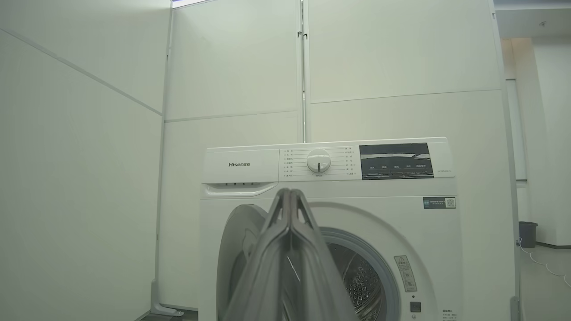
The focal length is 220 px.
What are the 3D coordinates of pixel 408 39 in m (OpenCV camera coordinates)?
(0.608, -0.666, 1.052)

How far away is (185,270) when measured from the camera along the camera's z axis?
121.3cm

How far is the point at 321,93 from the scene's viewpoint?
3.706 feet

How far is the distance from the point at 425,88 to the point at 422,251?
902 millimetres

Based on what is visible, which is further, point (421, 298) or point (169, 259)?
point (169, 259)

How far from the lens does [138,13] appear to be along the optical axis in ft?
3.508

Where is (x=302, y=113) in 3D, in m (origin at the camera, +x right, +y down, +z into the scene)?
(0.085, -0.313, 1.144)

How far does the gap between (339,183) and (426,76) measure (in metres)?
0.919

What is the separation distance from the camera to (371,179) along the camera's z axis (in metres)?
0.479

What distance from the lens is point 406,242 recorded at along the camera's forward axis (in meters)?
0.456

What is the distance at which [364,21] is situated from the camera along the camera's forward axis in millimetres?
1099

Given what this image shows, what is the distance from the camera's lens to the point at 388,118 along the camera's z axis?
3.474ft

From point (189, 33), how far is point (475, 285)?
2.037m

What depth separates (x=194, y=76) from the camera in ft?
4.174

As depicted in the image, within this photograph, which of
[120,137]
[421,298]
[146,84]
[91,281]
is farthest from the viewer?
[146,84]

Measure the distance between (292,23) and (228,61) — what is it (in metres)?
0.415

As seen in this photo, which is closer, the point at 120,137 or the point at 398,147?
the point at 398,147

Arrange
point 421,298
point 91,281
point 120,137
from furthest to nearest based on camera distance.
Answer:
1. point 120,137
2. point 91,281
3. point 421,298

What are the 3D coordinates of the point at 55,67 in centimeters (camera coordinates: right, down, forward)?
(-81.2, -36.9, 70.9)

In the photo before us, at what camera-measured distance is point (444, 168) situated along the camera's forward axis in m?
0.458

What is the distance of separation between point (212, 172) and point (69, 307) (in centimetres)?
81.3

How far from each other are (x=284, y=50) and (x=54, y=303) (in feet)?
4.810

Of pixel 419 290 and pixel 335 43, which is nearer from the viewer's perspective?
pixel 419 290
